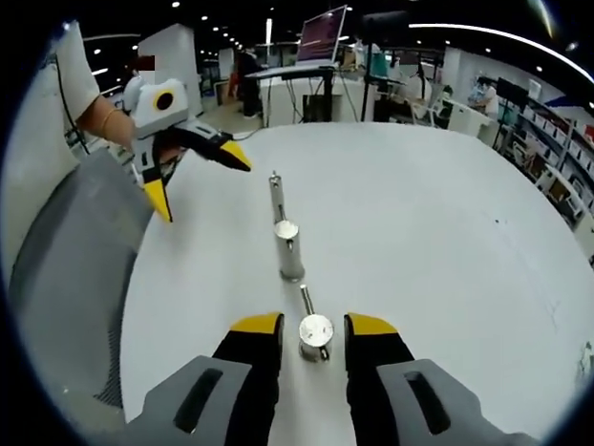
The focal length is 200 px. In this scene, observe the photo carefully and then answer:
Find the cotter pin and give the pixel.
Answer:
(306, 299)

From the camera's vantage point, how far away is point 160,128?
19.1 cm

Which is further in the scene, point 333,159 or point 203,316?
point 333,159

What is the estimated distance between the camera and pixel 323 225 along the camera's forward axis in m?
0.24

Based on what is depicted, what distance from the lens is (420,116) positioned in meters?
1.69

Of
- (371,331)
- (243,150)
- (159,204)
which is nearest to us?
(371,331)

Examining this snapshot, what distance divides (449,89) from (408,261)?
4456mm

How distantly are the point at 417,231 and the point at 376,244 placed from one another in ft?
0.22

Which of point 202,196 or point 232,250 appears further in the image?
point 202,196

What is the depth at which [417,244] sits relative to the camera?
215mm

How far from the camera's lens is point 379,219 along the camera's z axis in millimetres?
249

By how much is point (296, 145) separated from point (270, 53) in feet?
16.28

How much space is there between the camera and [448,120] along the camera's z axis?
233.1 centimetres

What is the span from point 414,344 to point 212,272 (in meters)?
0.21

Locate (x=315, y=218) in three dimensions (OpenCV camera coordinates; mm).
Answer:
(24, -6, 256)

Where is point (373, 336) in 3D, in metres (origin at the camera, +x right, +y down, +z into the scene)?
(0.033, 0.050, 0.075)

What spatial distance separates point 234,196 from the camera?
0.30 m

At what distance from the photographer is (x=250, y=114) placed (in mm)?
3262
